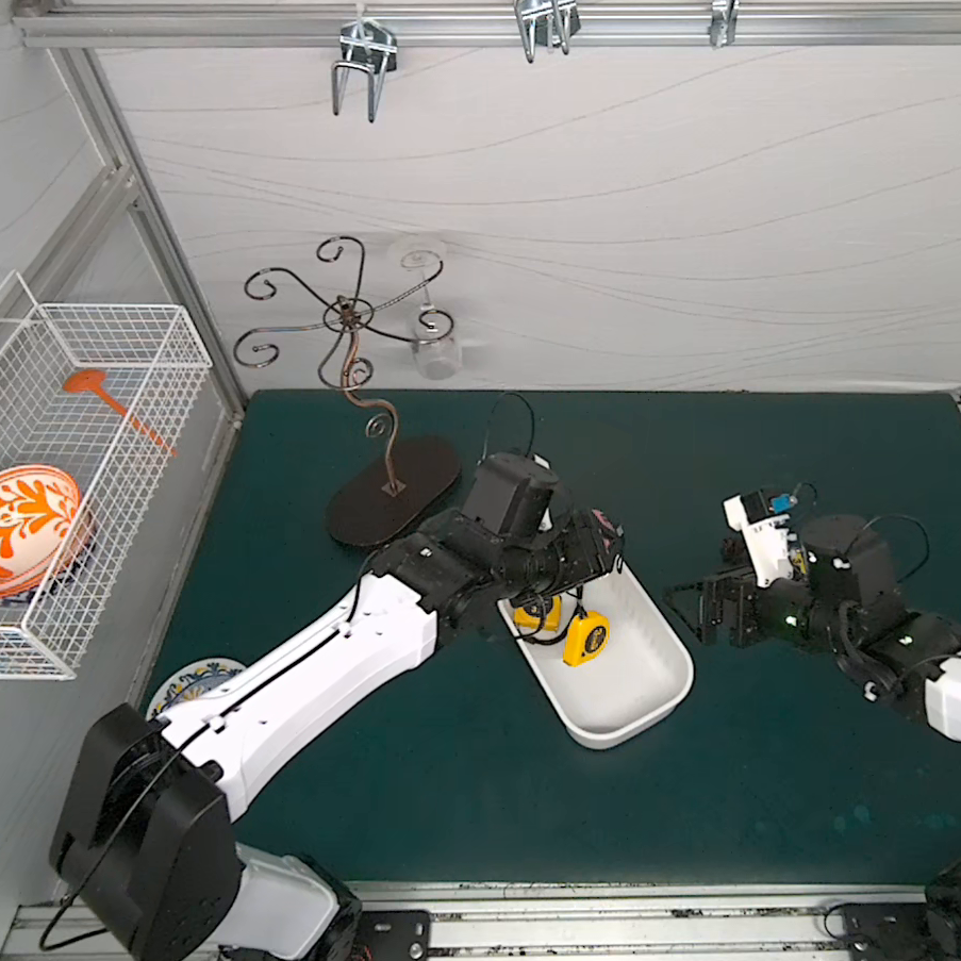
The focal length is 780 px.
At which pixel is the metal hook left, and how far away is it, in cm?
(368, 46), 79.6 cm
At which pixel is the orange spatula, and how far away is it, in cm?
(82, 381), 79.4 cm
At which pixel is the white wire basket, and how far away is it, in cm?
(0, 519), 64.7 cm
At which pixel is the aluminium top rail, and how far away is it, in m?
(39, 21), 0.780 m
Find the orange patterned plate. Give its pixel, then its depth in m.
(11, 531), 0.651 m
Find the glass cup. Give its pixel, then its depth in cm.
(436, 352), 102.7 cm
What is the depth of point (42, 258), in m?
0.81
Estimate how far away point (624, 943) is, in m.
0.76
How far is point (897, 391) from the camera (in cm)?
126.8
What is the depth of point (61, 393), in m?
0.79
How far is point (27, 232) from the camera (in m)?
0.80
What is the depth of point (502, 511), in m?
0.61
